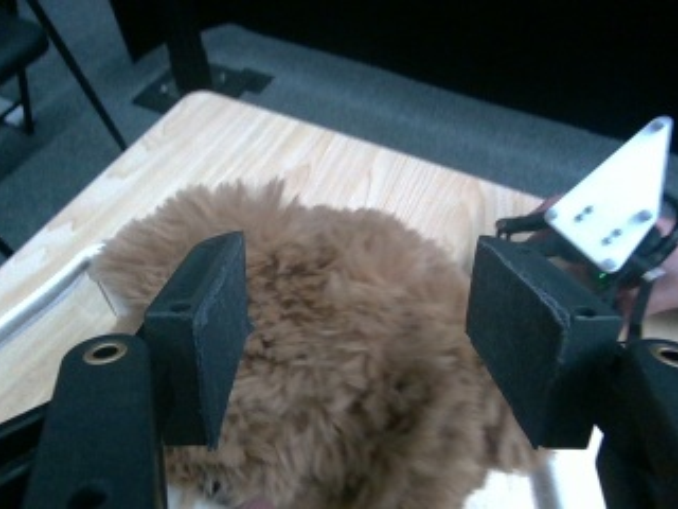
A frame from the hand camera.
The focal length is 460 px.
**Need depth of the brown plush at (346, 308) from the camera. (Unit: cm)**
11.9 cm

**The spot at (187, 331) is how far from the camera, in cm?**
7.3 cm

**What is the true 3D distance from the brown plush at (346, 308) to the spot at (289, 418), in cm?**
3.0 cm

**Checking: how far is the spot at (429, 370) from my camera right now, in cm?**
11.6 cm

